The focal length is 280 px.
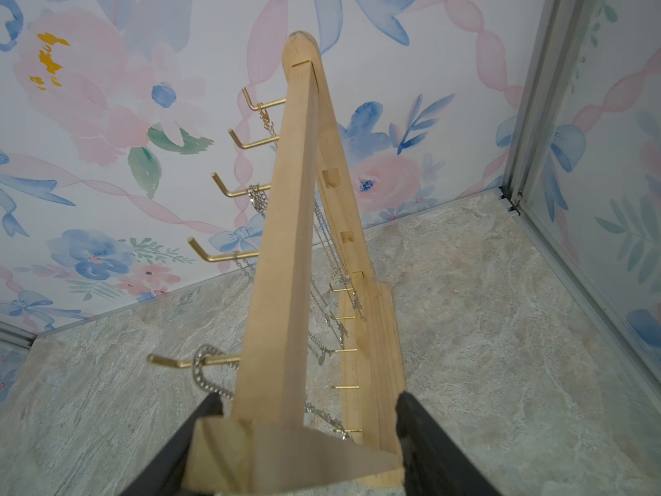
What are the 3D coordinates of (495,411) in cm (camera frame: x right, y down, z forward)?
(20.0, 18.6, 35.1)

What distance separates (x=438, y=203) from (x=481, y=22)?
27.0 cm

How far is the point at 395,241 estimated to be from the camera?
20.81 inches

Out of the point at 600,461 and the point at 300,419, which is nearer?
the point at 300,419

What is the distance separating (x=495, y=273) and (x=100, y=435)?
721mm

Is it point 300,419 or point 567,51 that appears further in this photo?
point 567,51

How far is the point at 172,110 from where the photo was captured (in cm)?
36.4

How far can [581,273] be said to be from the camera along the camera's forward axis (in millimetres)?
422

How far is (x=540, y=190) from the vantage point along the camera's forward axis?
0.459 metres

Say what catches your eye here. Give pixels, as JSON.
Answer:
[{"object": "necklace", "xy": [196, 370]}]

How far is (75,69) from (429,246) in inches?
21.70

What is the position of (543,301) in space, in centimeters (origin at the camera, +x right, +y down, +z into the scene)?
(29.5, 6.9, 40.6)

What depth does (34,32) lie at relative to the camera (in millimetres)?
284

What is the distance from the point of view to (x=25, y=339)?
0.677m

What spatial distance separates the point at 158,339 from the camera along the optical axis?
55.5cm

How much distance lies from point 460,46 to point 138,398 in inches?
28.75

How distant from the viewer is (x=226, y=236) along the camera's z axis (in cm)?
54.4
